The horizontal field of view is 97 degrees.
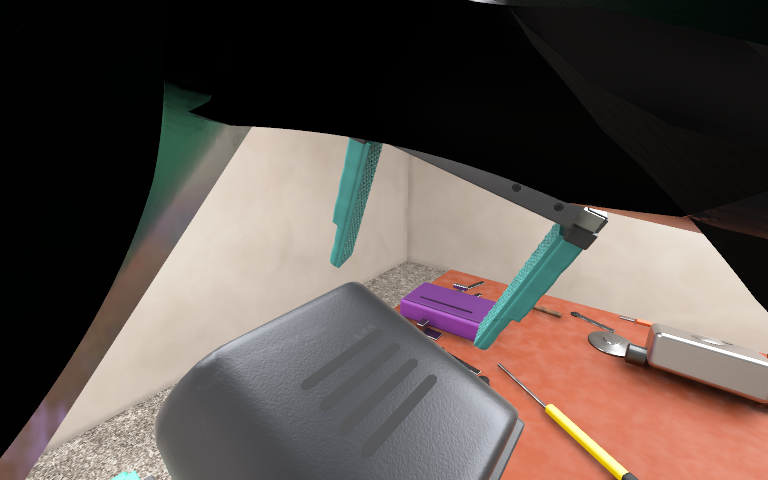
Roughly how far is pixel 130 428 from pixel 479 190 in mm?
3043

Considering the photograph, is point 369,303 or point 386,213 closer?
point 369,303

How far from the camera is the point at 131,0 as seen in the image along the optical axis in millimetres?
21

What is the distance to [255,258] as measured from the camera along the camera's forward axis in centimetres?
237.5

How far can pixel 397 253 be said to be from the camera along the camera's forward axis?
380.0 centimetres

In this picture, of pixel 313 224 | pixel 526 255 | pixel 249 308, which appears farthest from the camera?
pixel 526 255

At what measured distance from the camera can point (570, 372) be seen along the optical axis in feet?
3.533

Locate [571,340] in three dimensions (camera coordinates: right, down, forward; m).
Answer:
(0.685, 0.367, 1.236)

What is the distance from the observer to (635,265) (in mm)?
2600

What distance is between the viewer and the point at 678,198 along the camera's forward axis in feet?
0.051

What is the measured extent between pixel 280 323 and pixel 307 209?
262.1 centimetres

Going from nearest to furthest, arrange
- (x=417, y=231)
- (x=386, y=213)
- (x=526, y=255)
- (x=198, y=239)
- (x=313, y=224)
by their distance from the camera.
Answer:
(x=198, y=239) → (x=313, y=224) → (x=526, y=255) → (x=386, y=213) → (x=417, y=231)

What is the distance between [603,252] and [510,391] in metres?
2.228

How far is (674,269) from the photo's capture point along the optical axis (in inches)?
96.82

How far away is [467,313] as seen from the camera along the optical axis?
1251mm

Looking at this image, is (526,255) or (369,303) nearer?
(369,303)

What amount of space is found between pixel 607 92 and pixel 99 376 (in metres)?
2.422

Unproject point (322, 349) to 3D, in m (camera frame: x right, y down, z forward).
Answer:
(-0.020, 0.035, 0.109)

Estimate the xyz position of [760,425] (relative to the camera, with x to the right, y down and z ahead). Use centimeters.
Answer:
(98.4, 48.5, 88.4)

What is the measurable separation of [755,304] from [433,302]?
8.043ft

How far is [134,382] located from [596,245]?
3.319 m

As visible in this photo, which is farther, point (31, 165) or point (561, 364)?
point (561, 364)

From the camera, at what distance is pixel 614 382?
1034 millimetres
